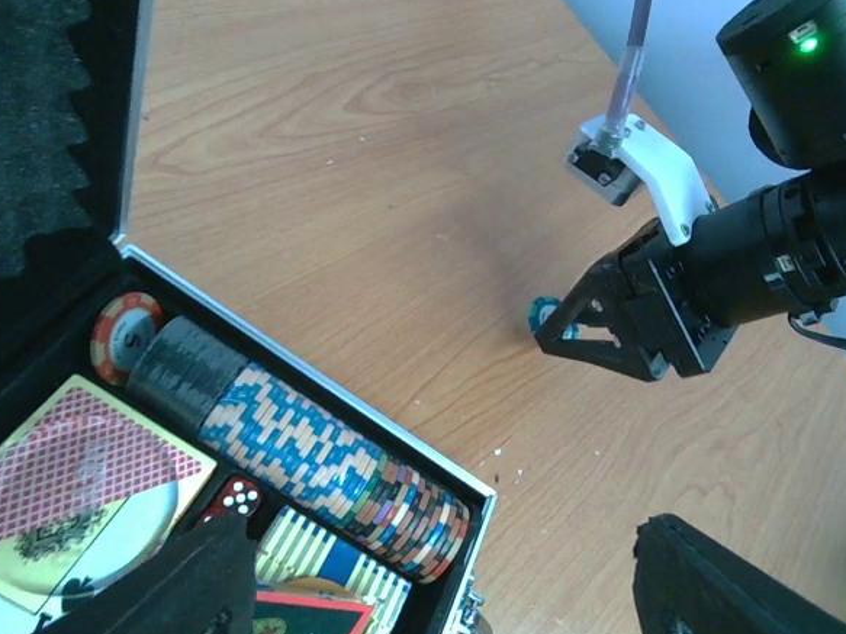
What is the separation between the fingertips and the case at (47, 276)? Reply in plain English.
About 199 mm from the case.
